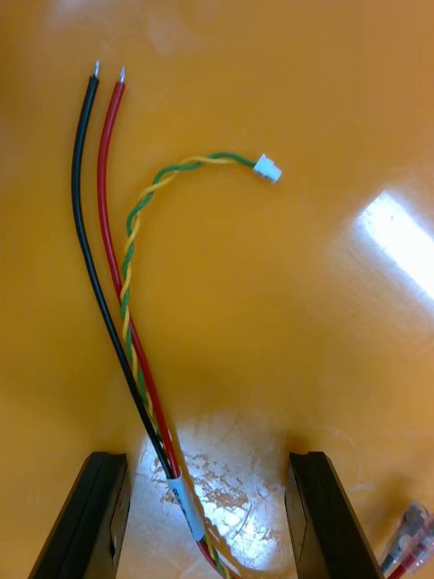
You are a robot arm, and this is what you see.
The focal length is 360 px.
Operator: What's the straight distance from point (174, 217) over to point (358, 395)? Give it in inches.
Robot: Best guess: 3 in.
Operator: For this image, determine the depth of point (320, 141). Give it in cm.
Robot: Its depth is about 8 cm.
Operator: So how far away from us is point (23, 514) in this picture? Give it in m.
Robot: Around 0.10 m.
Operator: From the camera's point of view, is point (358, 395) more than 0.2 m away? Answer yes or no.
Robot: no
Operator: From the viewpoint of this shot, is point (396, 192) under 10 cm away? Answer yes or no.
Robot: yes
